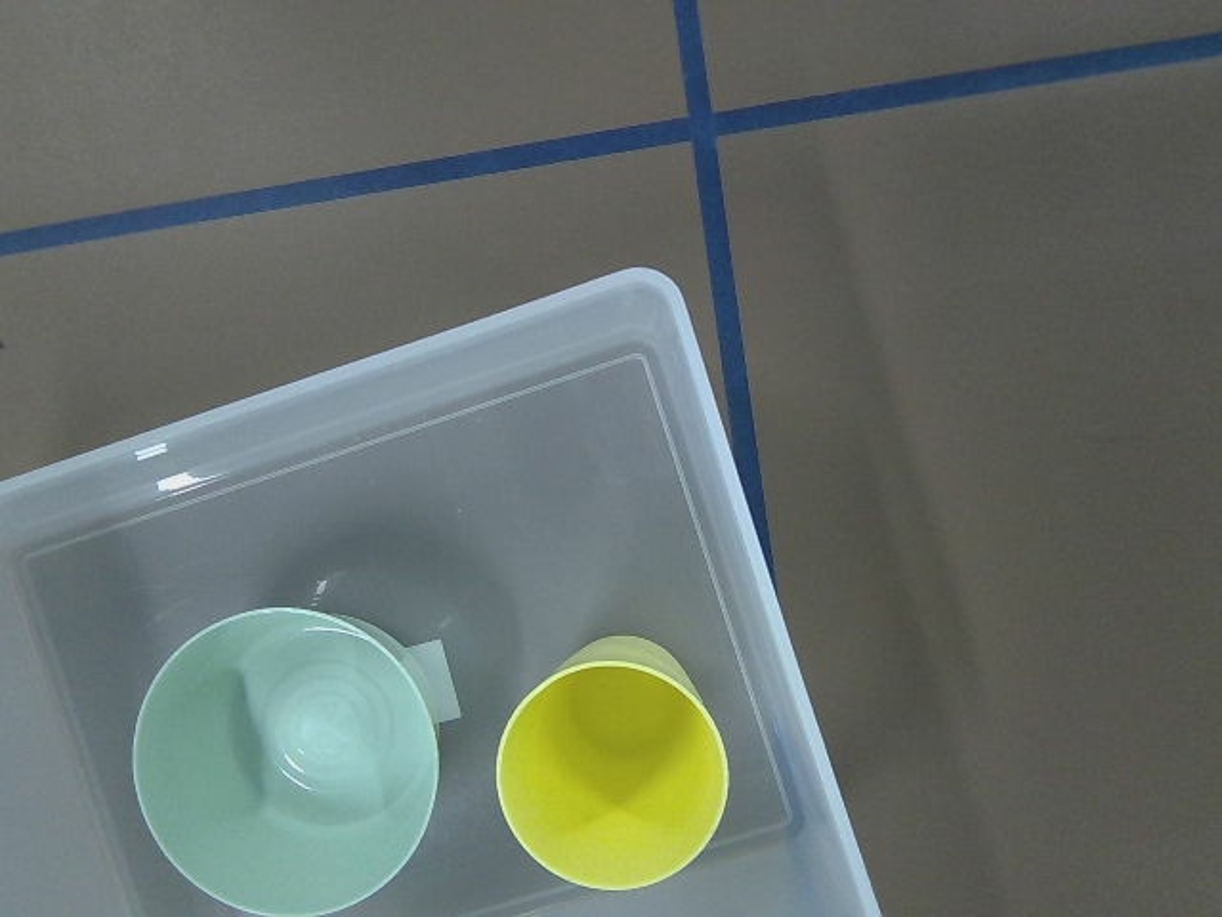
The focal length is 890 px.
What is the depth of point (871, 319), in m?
0.366
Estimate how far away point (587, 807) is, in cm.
33.1
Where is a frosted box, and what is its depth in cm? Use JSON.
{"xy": [575, 440], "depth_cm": 37.3}
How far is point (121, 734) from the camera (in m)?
0.387
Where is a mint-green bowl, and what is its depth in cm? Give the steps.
Pixel: (289, 774)
Endpoints: (132, 762), (438, 762)
Size in pixels = 438 - 132 = 306 px
Actual size ~ 11.7 cm
Distance from the camera = focal length * actual size / size in pixels = 890 * 11.7 / 306 = 34.0 cm
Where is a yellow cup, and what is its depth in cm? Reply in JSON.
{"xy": [611, 784], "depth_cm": 34.7}
